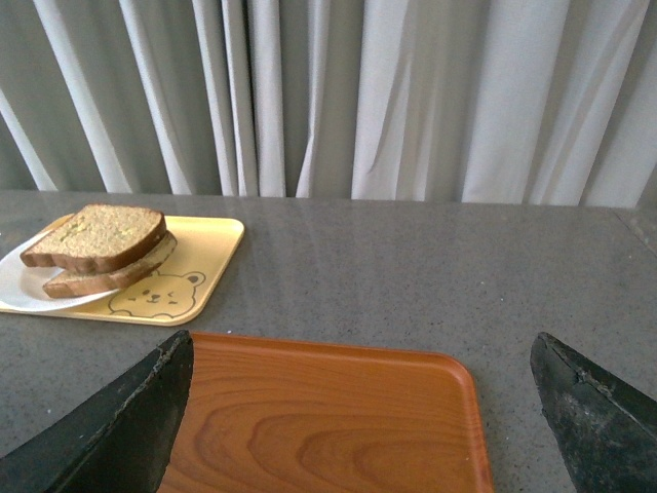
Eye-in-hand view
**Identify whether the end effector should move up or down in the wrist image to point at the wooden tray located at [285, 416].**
down

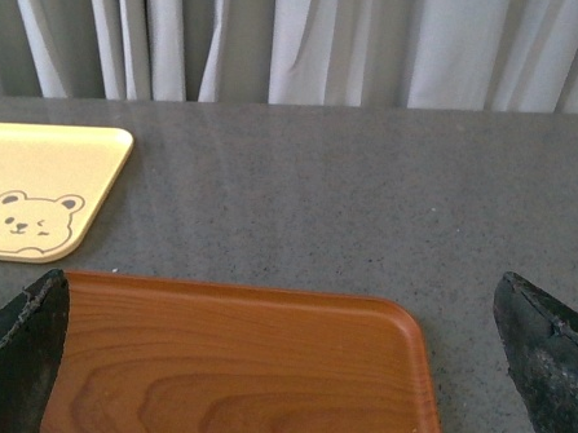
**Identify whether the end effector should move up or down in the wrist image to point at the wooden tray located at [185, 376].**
down

